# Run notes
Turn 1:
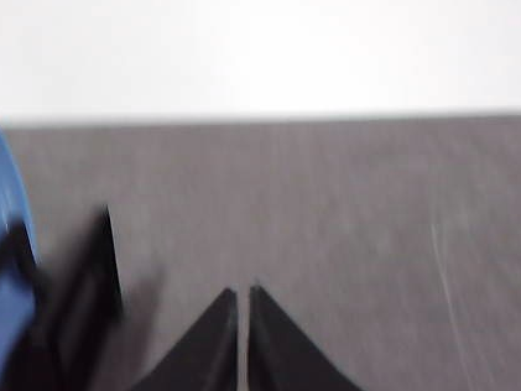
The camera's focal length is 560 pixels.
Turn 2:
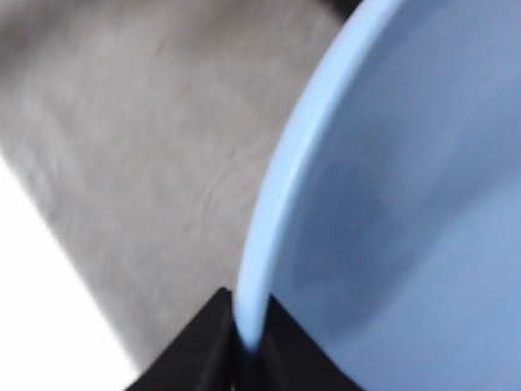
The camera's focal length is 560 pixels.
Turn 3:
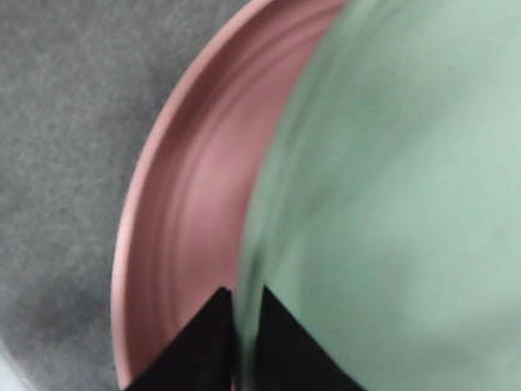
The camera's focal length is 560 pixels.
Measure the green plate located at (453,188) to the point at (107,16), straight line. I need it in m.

0.11

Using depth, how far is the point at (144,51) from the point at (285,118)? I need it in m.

0.08

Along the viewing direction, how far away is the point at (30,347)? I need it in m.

0.17

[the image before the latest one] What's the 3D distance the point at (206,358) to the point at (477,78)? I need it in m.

0.10

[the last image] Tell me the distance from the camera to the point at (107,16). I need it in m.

0.17

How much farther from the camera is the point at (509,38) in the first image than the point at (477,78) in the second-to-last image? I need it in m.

0.56

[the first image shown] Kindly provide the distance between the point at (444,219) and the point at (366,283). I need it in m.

0.13

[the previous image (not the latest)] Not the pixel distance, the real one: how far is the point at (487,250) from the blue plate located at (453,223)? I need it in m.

0.02

